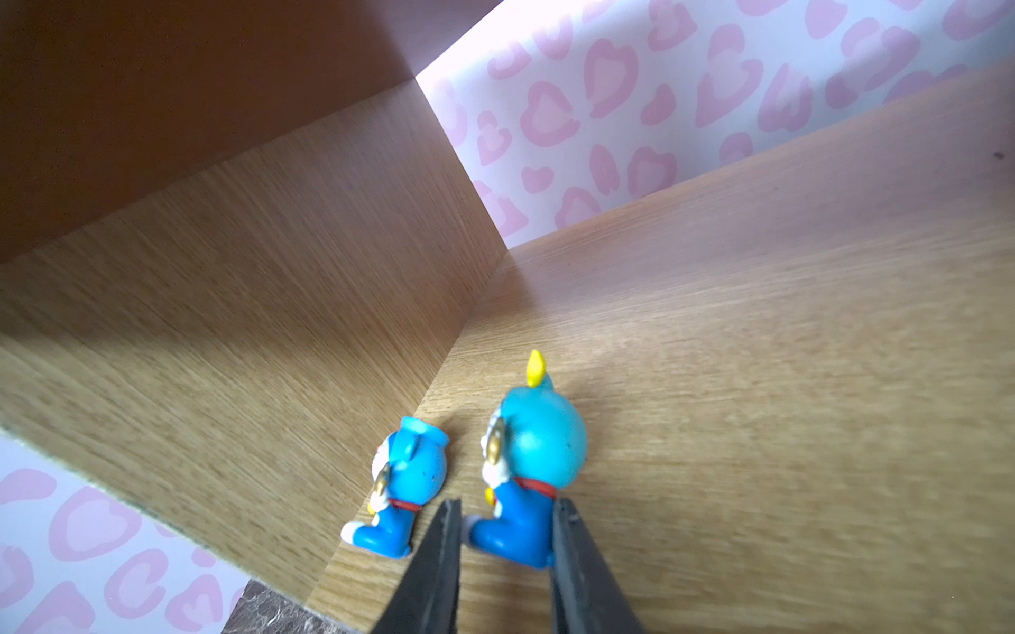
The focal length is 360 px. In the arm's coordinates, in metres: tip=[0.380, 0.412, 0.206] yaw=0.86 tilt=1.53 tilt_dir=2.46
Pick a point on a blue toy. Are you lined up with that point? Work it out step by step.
Blue toy: pixel (541, 439)
Where the gripper would land, going straight down: (506, 520)
Error right in the image ≈ 0.015 m
Error up in the image ≈ 0.016 m
Image right, in the arm's axes = (cos(yaw), sin(yaw)) = (cos(0.86), sin(0.86)) = (0.652, 0.758)
Image up, in the arm's axes = (-sin(yaw), cos(yaw)) = (-0.758, 0.652)
Move = error right × image right + error up × image up = 0.015 × (0.652, 0.758) + 0.016 × (-0.758, 0.652) = (-0.002, 0.022) m
Goal = tip + move = (0.380, 0.412) + (-0.002, 0.022) = (0.378, 0.434) m
Distance to move = √((-0.002)² + 0.022²) = 0.022 m
Lined up (within 0.02 m)? 0.022 ≥ 0.02, so no
